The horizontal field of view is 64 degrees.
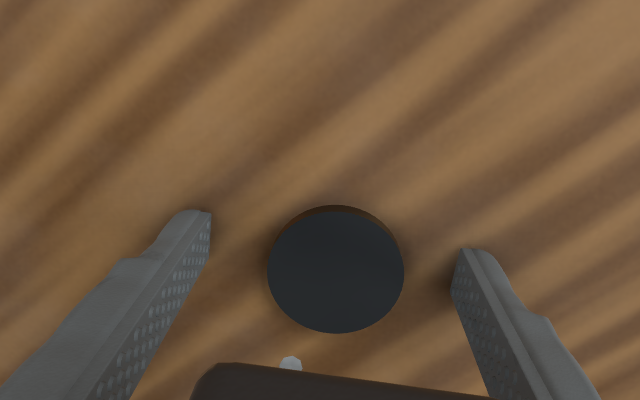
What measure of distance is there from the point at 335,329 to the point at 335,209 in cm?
4.2

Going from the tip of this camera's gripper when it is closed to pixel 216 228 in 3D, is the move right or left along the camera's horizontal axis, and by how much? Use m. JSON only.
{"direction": "left", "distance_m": 0.038}

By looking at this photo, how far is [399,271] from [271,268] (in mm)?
41

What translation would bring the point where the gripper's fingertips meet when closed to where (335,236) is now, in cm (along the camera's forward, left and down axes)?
(-0.9, -0.1, -0.6)

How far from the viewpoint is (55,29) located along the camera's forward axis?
14.7 centimetres

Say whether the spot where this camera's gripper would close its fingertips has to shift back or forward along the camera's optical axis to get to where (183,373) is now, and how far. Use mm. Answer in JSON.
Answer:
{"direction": "forward", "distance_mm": 20}

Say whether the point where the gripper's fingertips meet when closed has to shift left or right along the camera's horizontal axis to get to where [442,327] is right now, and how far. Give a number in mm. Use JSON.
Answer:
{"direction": "right", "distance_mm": 38}

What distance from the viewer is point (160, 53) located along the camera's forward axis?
14.8 cm

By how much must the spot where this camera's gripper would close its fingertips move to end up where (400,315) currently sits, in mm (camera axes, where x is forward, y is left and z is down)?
(7, -23, 22)

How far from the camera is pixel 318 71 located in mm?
148

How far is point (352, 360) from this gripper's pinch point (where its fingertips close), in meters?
0.043

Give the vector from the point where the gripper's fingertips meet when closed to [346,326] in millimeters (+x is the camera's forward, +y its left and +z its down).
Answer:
(2, -5, 25)

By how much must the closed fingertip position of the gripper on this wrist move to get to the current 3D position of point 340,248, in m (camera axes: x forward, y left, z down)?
(-0.007, -0.002, -0.002)

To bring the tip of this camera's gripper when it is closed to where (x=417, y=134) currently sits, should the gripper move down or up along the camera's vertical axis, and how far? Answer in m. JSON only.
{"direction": "up", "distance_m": 0.037}

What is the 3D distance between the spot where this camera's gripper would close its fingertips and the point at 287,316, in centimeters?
2.9

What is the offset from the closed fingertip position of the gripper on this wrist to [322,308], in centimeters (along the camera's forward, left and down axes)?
(0.1, 0.3, 1.8)

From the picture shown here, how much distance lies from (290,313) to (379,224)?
4.3 cm

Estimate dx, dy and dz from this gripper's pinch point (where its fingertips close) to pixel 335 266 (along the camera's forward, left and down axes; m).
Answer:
(-0.005, -0.001, 0.004)

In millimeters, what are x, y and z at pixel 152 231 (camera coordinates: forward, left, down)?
(168, 55, 10)

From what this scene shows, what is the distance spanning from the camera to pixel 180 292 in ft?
0.444
